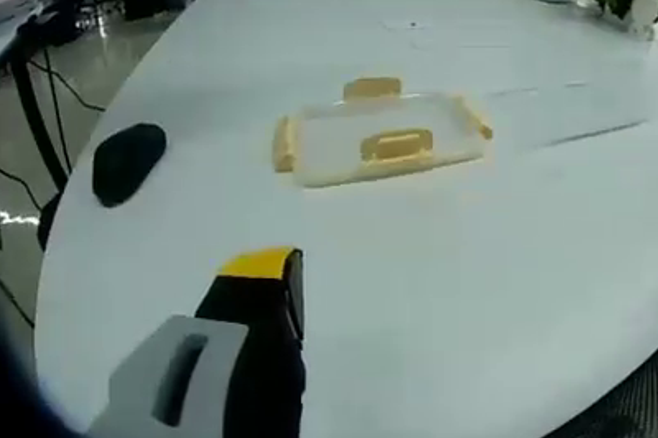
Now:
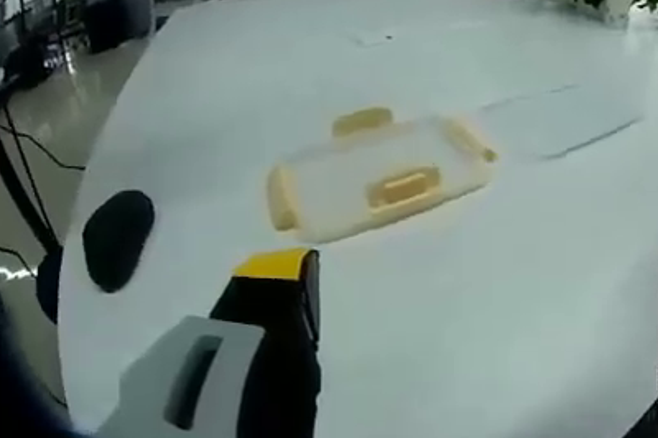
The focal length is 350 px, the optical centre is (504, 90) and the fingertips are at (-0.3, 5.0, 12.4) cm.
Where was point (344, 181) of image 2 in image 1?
[344, 137]
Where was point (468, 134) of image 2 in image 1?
[468, 110]
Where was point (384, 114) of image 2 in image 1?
[393, 84]
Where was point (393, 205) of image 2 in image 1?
[387, 160]
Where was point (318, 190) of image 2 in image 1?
[319, 142]
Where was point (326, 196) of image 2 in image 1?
[325, 147]
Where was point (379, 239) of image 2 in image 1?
[367, 190]
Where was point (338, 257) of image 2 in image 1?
[330, 202]
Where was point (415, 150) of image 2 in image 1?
[416, 119]
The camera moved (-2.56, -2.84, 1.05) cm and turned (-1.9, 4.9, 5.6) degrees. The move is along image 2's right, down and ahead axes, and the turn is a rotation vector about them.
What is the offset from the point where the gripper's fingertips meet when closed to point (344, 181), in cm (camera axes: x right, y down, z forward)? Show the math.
Same point in image 1: (344, 137)
Lens distortion: too large to triangulate
Depth ≈ 26.7 cm
Right of the camera ≈ -13.6 cm
Down from the camera ≈ 7.7 cm
Offset = (right, down, depth) - fingertips = (-13.6, 7.7, 26.7) - (-0.3, 5.0, 12.4) = (-13.3, 2.7, 14.3) cm
Would closing now pinch that exact spot? no
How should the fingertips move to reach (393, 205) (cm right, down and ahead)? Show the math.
Same point in image 1: (387, 160)
Lens distortion: too large to triangulate
Depth ≈ 23.9 cm
Right of the camera ≈ -8.2 cm
Down from the camera ≈ 8.4 cm
Offset = (right, down, depth) - fingertips = (-8.2, 8.4, 23.9) - (-0.3, 5.0, 12.4) = (-7.9, 3.4, 11.5) cm
Would closing now pinch that exact spot? no
